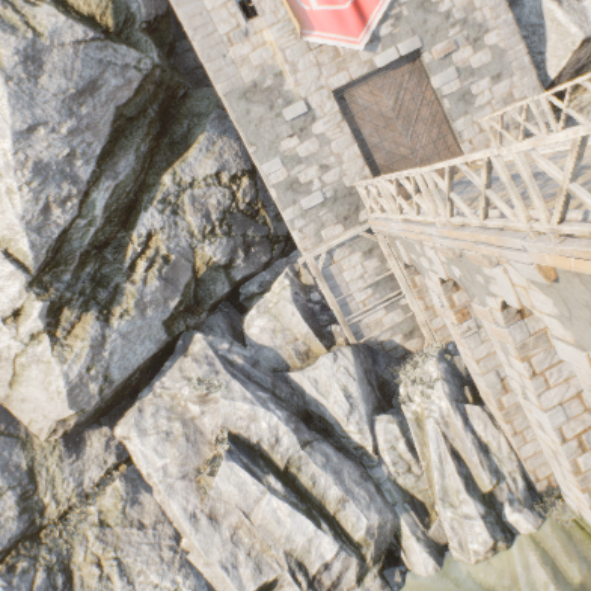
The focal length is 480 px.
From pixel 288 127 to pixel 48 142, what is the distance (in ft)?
22.7

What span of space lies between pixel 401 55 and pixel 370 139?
2.63m

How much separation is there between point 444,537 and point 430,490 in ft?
3.82

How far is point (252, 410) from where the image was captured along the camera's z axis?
45.6 ft

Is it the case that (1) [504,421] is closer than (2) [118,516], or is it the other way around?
(1) [504,421]

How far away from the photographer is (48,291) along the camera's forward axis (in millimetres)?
14065

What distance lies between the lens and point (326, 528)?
1304cm

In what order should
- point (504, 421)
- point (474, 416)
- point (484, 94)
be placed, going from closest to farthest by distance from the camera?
point (504, 421), point (474, 416), point (484, 94)

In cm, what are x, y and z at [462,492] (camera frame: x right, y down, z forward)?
(429, 498, 1265)

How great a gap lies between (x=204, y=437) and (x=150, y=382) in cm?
298

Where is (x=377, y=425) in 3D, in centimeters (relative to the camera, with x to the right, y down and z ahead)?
(241, 373, 1427)

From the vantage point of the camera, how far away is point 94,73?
14379 mm

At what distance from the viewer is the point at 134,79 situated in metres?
14.8

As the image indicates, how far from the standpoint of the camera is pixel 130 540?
557 inches

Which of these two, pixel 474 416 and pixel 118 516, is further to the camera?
pixel 118 516

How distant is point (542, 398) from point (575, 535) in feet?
15.9

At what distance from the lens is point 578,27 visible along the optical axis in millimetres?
13932

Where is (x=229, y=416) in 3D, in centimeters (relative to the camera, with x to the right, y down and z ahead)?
(-185, 341, 1414)

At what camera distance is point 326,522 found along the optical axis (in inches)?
519

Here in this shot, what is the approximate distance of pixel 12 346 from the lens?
47.4ft

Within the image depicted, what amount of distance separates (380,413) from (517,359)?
630 cm

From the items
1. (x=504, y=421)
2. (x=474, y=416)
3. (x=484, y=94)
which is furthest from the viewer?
(x=484, y=94)
